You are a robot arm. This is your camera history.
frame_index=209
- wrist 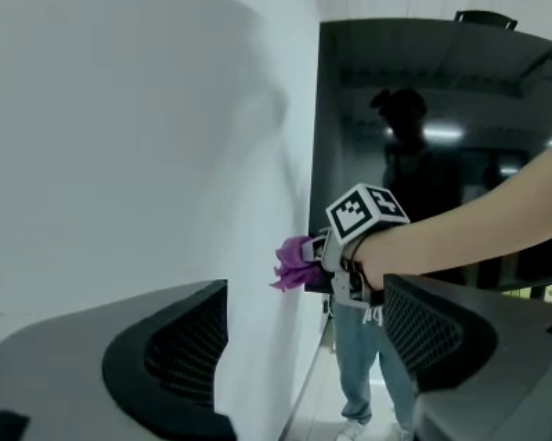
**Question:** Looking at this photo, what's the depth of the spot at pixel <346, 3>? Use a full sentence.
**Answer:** The range from the camera to the spot at pixel <346, 3> is 1055 mm.

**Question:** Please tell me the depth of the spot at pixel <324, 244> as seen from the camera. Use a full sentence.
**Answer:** Along the camera's viewing axis, the spot at pixel <324, 244> is 327 mm out.

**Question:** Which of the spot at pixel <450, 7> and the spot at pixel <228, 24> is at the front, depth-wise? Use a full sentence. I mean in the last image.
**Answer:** Of the spot at pixel <450, 7> and the spot at pixel <228, 24>, nearest the camera position is the spot at pixel <228, 24>.

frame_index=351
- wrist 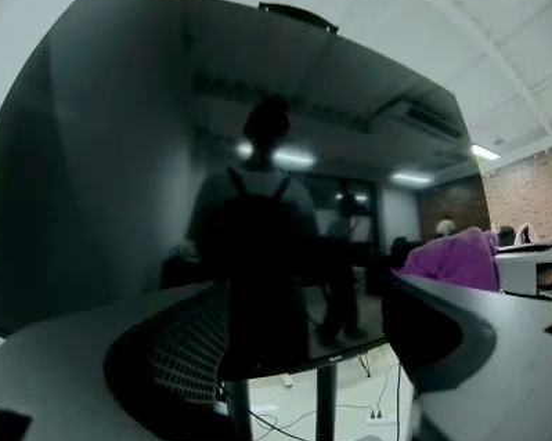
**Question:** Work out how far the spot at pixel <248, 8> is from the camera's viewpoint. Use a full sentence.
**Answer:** The distance between the lens and the spot at pixel <248, 8> is 316 mm.

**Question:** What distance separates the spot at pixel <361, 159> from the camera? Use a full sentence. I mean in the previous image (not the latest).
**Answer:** The distance between the lens and the spot at pixel <361, 159> is 394 mm.

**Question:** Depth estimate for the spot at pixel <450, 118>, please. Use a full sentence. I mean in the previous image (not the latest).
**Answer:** The spot at pixel <450, 118> is at a depth of 314 mm.

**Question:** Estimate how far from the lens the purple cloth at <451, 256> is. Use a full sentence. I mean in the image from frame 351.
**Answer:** Along the camera's viewing axis, the purple cloth at <451, 256> is 159 mm out.

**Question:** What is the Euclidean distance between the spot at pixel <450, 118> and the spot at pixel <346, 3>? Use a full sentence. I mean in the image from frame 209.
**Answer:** The 3D distance between the spot at pixel <450, 118> and the spot at pixel <346, 3> comes to 1707 mm.

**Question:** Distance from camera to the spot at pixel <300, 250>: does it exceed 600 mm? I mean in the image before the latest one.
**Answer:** No.

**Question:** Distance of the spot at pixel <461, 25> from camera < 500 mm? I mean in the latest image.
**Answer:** No.

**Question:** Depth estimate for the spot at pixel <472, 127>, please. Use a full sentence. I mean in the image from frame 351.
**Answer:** The depth of the spot at pixel <472, 127> is 2247 mm.

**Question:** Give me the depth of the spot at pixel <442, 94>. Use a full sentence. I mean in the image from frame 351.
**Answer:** Seen from the camera, the spot at pixel <442, 94> lies at a depth of 490 mm.

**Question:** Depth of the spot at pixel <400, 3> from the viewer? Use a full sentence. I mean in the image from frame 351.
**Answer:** Relative to the camera, the spot at pixel <400, 3> sits at a depth of 855 mm.

